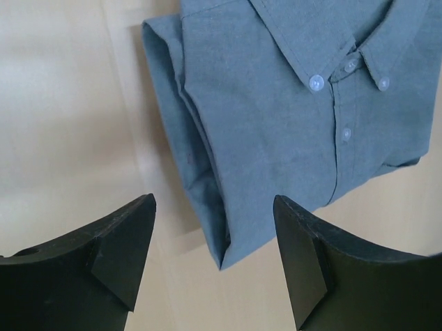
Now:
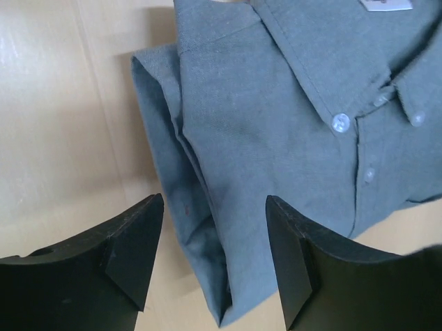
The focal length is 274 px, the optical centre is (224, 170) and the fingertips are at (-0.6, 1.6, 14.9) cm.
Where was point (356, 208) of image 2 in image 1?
[337, 166]
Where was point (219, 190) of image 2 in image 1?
[217, 142]
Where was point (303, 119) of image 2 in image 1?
[285, 83]
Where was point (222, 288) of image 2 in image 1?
[221, 236]
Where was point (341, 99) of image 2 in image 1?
[316, 64]
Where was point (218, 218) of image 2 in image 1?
[217, 170]
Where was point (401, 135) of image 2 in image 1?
[372, 100]
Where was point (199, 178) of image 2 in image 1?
[199, 129]
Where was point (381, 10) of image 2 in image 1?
out of view
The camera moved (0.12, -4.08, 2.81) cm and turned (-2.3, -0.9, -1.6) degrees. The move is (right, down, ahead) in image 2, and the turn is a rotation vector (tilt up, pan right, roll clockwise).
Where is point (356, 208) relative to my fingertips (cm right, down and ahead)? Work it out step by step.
Same point in image 1: (337, 166)
Lens distortion: small
Without the rotation = (337, 166) rotated by (2.3, 0.9, 1.6) degrees = (342, 158)
Parallax in y = 158 − 208 = -50 px
Pixels from centre = 158 − 170 = -12 px
Depth = (focal length × move down − pixels from centre × move ahead) / parallax = (274 × (-4.08) − (-12) × 2.81) / (-50) = (-1117.92 − (-33.72)) / (-50) = -1084.2 / (-50) = 21.7 cm
Right of the camera = (x − centre x) × depth / focal length = (356 − 224) × 21.7 / 274 = 10.5 cm
Down from the camera = (y − centre y) × depth / focal length = (208 − 170) × 21.7 / 274 = 3.0 cm
Offset = (right, down, depth) − fingertips = (10.5, 3.0, 21.7) − (-0.6, 1.6, 14.9) = (11.1, 1.4, 6.8) cm
If I closed now, would that point be between the fingertips? no
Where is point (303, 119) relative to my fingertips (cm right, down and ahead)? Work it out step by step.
Same point in image 1: (285, 83)
Lens distortion: small
Without the rotation = (285, 83) rotated by (2.3, 0.9, 1.6) degrees = (293, 72)
Parallax in y = 72 − 119 = -47 px
Pixels from centre = 72 − 170 = -98 px
Depth = (focal length × move down − pixels from centre × move ahead) / parallax = (274 × (-4.08) − (-98) × 2.81) / (-47) = (-1117.92 − (-275.38)) / (-47) = -842.54 / (-47) = 17.9 cm
Right of the camera = (x − centre x) × depth / focal length = (303 − 224) × 17.9 / 274 = 5.2 cm
Down from the camera = (y − centre y) × depth / focal length = (119 − 170) × 17.9 / 274 = -3.3 cm
Offset = (right, down, depth) − fingertips = (5.2, -3.3, 17.9) − (-0.6, 1.6, 14.9) = (5.8, -4.9, 3.0) cm
If I closed now, would that point be between the fingertips? no
